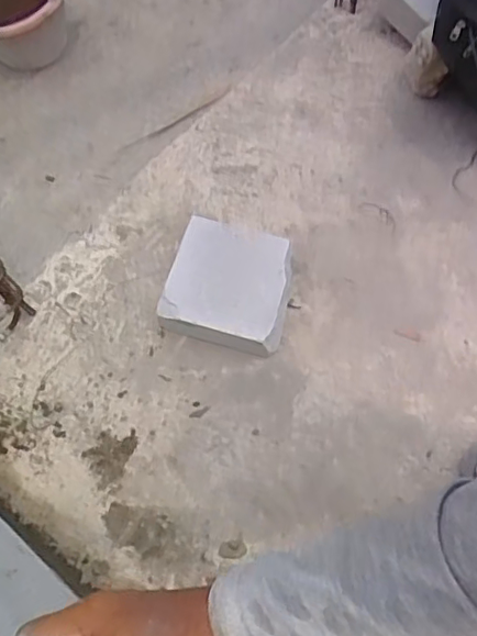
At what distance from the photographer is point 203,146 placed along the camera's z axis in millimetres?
1320

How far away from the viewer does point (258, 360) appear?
109.3 cm

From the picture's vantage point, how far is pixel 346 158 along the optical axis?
4.203 ft

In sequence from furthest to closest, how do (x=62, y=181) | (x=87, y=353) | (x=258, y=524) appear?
(x=62, y=181), (x=87, y=353), (x=258, y=524)

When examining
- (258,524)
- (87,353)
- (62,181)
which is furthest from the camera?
(62,181)

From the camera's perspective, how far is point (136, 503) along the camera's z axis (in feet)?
3.359

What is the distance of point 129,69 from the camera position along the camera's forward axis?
1487 millimetres

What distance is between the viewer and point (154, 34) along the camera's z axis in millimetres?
1535

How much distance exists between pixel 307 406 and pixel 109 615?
0.731m

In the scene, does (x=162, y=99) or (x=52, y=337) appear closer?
(x=52, y=337)

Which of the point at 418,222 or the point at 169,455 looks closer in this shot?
the point at 169,455

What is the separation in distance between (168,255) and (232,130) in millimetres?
339

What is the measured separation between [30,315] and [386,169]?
2.487ft

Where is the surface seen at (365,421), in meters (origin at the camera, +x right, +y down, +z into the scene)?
(0.215, 0.174, 1.052)

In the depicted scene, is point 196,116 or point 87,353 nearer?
point 87,353

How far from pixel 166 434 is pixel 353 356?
0.350 m

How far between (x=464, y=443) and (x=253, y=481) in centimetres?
35.8

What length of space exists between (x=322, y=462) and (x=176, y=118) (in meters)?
0.827

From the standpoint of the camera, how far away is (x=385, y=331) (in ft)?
3.640

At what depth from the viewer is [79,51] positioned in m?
1.518

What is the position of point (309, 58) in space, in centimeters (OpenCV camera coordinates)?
(16.5, -60.3, 141.1)

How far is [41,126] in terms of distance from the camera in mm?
1412

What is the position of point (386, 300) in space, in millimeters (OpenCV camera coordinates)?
(272, -33, 1136)
